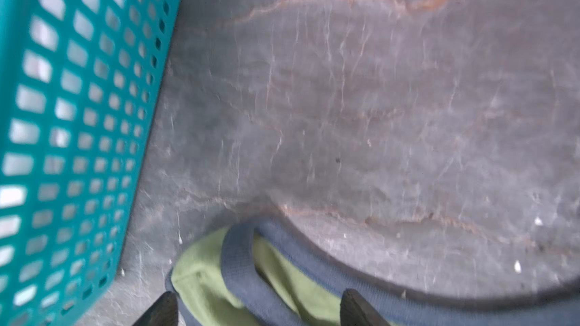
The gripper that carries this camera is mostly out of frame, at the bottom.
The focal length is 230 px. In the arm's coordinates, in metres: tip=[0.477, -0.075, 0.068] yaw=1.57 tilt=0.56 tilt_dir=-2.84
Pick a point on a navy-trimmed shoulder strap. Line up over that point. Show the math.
Navy-trimmed shoulder strap: pixel (243, 266)
Going straight down, the gripper lands at: (273, 271)
Error right in the image ≈ -0.016 m
Error up in the image ≈ 0.007 m
Image right, in the arm's axes = (cos(yaw), sin(yaw)) = (cos(1.57), sin(1.57)) = (0.001, 1.000)
Image up, in the arm's axes = (-sin(yaw), cos(yaw)) = (-1.000, 0.001)
Move = error right × image right + error up × image up = -0.016 × (0.001, 1.000) + 0.007 × (-1.000, 0.001) = (-0.007, -0.016) m
New position = tip + move = (0.477, -0.075) + (-0.007, -0.016) = (0.470, -0.091) m
Length of the move = √((-0.007)² + (-0.016)²) = 0.017 m
Lined up already (within 0.02 m)? 0.017 < 0.02, so yes
